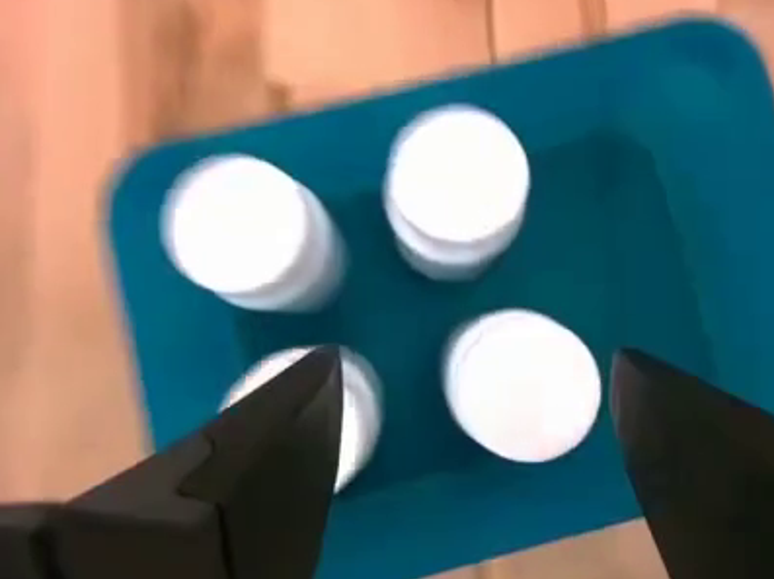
Prompt: The teal-blue basket at pixel x=710, y=201 — how much sideways and how much up or down to line up?
Response: Right: 8.8 centimeters; up: 0.2 centimeters

Prompt: Along the approach axis only, how far from the fingertips to the teal-blue basket at pixel x=710, y=201?
Response: 11.4 centimeters

